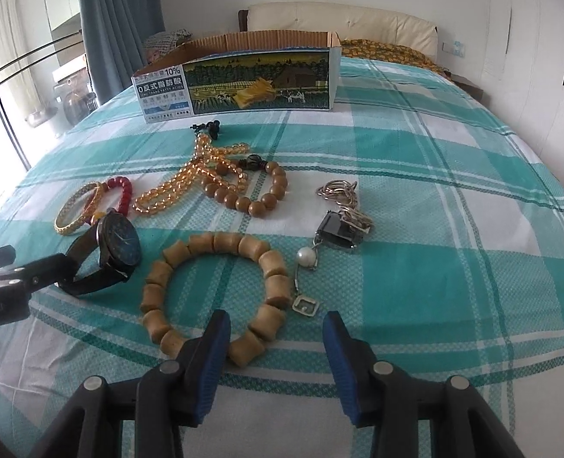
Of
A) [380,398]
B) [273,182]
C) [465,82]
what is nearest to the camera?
[380,398]

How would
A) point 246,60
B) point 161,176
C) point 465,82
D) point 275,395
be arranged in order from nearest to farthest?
1. point 275,395
2. point 161,176
3. point 246,60
4. point 465,82

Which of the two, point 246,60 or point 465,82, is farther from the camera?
point 465,82

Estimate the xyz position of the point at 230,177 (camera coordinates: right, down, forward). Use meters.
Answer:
(-0.043, -0.044, 0.222)

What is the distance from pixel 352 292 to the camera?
0.143 meters

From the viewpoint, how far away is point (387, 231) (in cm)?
17.4

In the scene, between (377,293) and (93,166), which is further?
(93,166)

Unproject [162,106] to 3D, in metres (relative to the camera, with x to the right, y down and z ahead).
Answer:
(-0.168, -0.178, 0.325)

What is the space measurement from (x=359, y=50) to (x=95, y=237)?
2.179 m

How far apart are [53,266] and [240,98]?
11.28 inches

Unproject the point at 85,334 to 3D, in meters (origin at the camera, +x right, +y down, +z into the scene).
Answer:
(-0.125, 0.065, 0.125)

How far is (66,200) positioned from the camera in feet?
0.756

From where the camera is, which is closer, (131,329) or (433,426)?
(433,426)

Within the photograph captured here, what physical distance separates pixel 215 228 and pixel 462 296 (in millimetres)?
171

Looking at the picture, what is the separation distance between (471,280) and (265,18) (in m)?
2.403

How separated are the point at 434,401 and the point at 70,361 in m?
0.189

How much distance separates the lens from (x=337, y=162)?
23.2 cm

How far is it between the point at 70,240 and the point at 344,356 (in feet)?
0.782

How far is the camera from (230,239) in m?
0.165

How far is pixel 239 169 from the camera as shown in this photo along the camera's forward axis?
0.217 meters

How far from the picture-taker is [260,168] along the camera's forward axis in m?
0.226

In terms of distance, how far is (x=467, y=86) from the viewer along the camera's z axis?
1684mm

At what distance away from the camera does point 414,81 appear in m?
0.459
